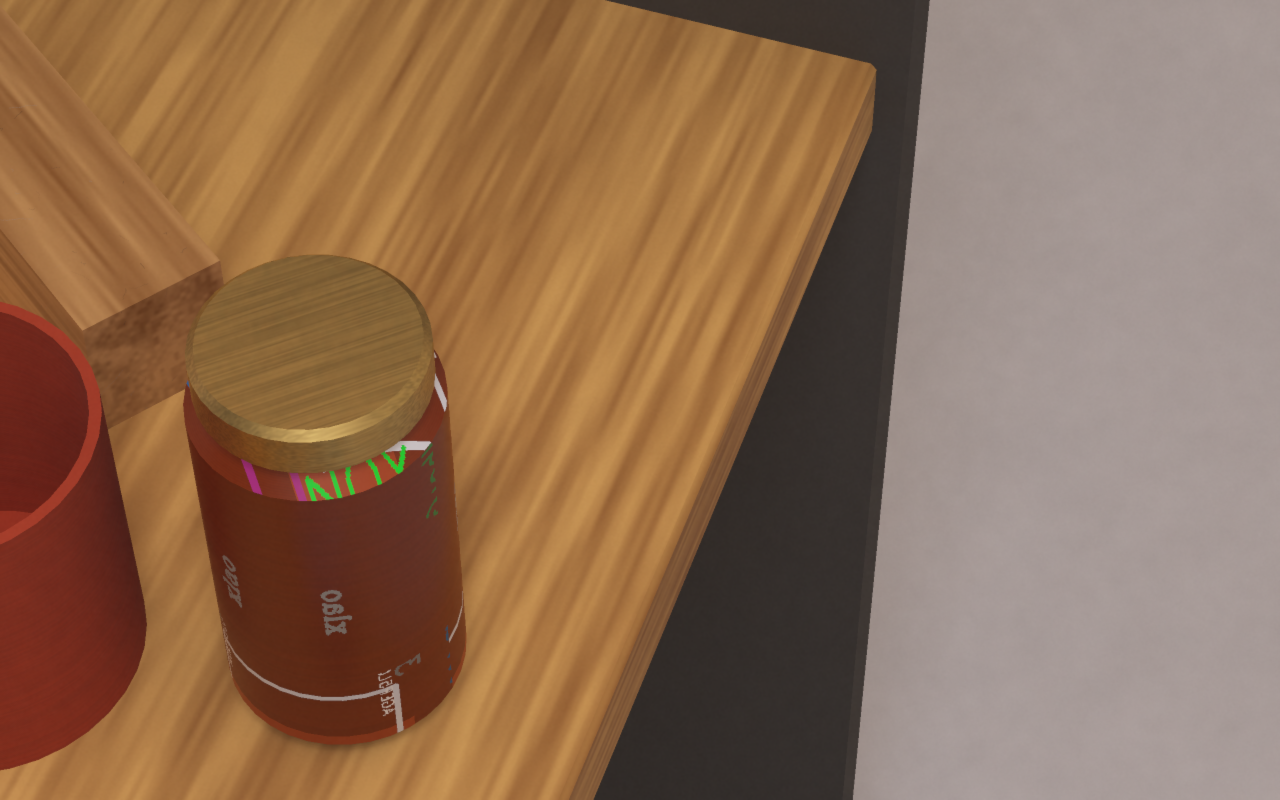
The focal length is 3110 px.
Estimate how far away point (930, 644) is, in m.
1.63
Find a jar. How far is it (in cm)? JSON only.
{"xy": [327, 496], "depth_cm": 70.0}
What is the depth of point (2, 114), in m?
0.87
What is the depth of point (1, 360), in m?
0.78
